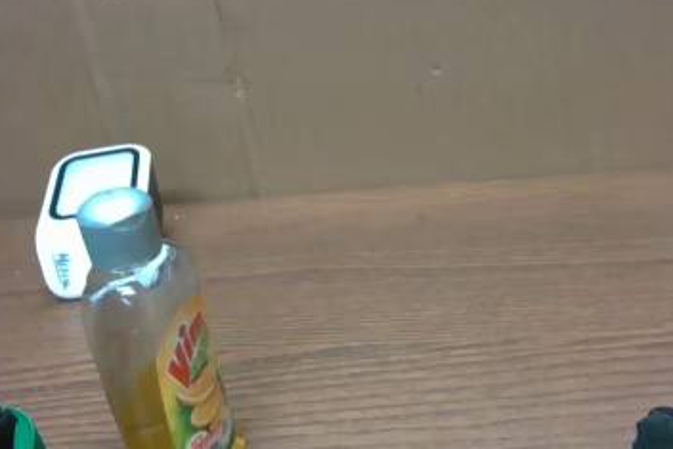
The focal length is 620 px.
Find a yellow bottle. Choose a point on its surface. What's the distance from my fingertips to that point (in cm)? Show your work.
Where the fingertips would meet: pixel (337, 437), depth ~ 9.5 cm
Yellow bottle: pixel (142, 306), depth ~ 25.9 cm
Forward = object depth - fingertip depth = 25.9 - 9.5 = 16.4 cm
Right of the fingertips ~ -8.2 cm
Down from the fingertips ~ 0.6 cm
Total distance = sqrt(forward**2 + right**2 + down**2) = sqrt(16.4**2 + (-8.2)**2 + 0.6**2) = 18.3 cm
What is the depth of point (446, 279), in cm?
46.8
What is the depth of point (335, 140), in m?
0.622
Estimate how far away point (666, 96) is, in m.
0.566
